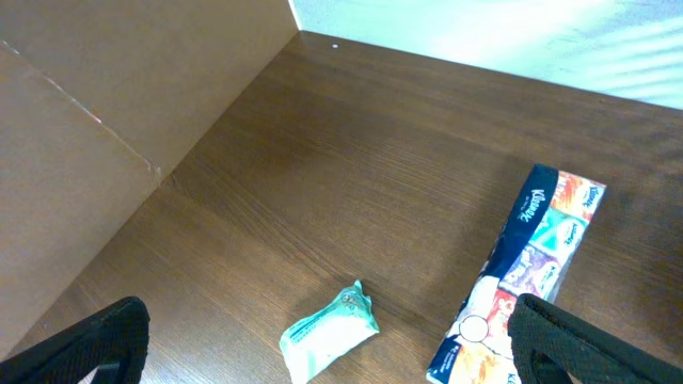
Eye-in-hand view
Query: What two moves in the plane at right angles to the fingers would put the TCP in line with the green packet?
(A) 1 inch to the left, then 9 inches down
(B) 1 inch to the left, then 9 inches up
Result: (A) 1 inch to the left, then 9 inches down
